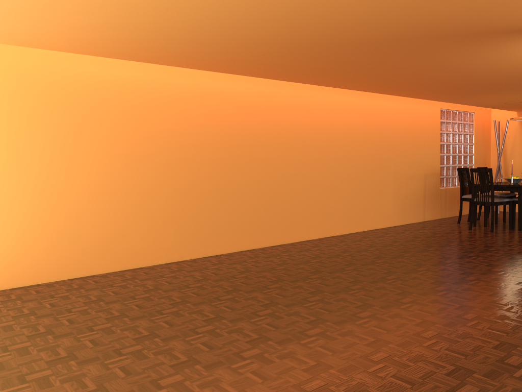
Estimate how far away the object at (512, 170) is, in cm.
600.5
